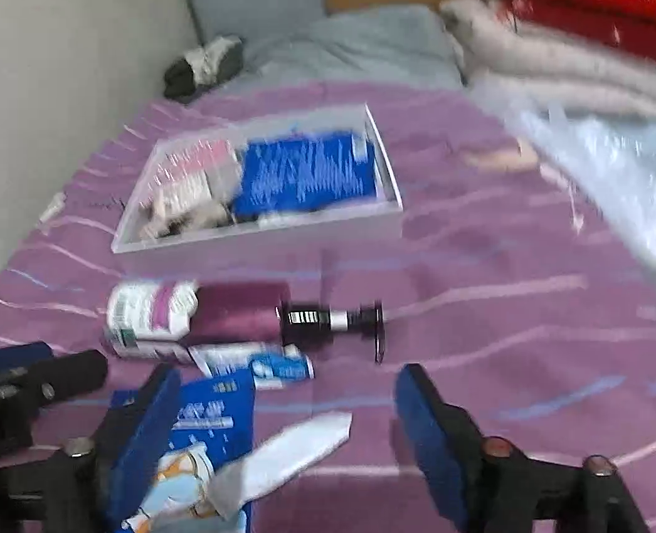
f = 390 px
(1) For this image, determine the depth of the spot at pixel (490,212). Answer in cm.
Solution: approx. 30.7 centimetres
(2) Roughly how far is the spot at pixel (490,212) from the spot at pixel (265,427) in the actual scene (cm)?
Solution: approx. 24.4 centimetres
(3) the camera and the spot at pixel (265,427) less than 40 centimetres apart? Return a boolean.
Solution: true
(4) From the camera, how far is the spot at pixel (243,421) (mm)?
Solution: approx. 192 millimetres
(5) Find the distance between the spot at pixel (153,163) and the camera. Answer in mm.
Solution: approx. 415 millimetres
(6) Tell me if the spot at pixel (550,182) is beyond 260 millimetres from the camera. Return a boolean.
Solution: true
